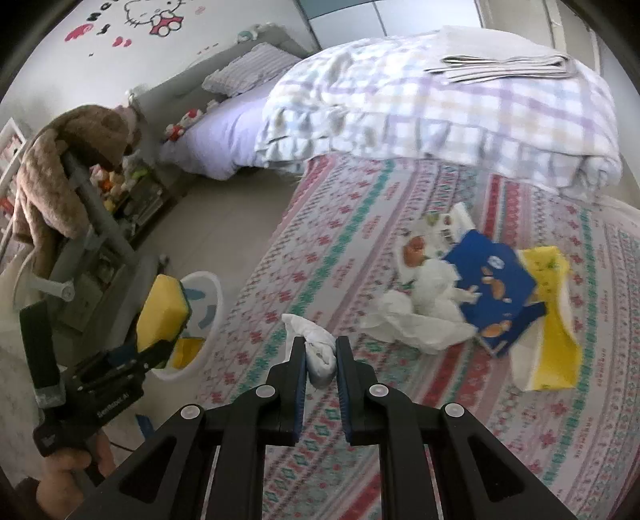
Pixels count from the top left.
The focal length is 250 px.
[INFO] depth at the checked blanket at pixel x=440, y=104: 22 cm.
[INFO] estimated depth of the bed at pixel x=360, y=248: 28 cm.
[INFO] range the checked blanket at pixel x=440, y=104 to the spot at pixel x=462, y=229: 17 cm.
